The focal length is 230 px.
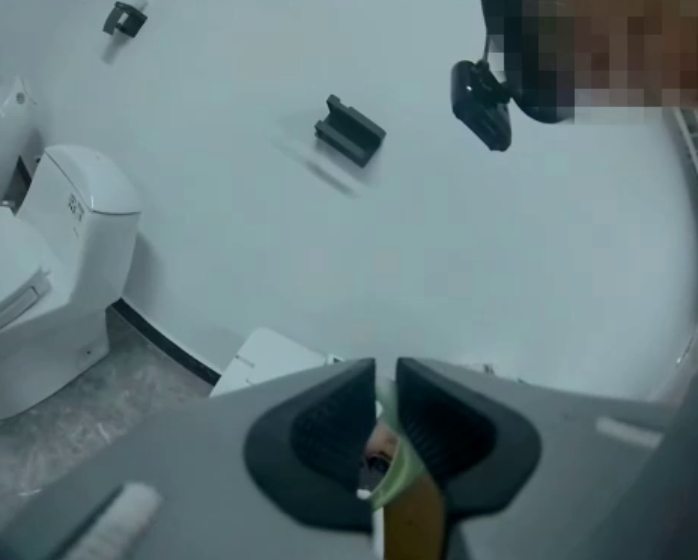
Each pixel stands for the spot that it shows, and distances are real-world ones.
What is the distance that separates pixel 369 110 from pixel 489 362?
1021mm

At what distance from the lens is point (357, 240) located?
67.3 centimetres

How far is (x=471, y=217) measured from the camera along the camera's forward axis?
627mm

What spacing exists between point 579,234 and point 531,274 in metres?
0.290

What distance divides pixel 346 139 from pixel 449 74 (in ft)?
1.341

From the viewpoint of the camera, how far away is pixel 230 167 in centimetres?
61.6

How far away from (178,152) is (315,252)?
0.575 m

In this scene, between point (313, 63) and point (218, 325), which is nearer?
point (313, 63)

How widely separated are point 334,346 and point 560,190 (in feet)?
3.296

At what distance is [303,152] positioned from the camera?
0.596m

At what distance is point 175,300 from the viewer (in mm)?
770

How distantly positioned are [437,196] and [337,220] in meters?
0.310

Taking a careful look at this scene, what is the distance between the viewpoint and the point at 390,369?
2.726 feet

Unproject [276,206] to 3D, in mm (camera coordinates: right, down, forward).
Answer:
(-223, -214, 651)

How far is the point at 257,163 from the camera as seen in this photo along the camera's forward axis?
61.0 cm

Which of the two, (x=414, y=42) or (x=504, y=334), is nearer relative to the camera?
(x=414, y=42)

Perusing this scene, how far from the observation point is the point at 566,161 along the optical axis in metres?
0.529

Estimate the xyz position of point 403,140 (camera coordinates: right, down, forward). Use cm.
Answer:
(15.2, -40.4, 56.6)

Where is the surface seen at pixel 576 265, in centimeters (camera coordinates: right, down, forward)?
(92.2, -2.7, 65.6)

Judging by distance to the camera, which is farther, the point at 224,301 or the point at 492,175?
the point at 224,301

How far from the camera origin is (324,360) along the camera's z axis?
685 millimetres
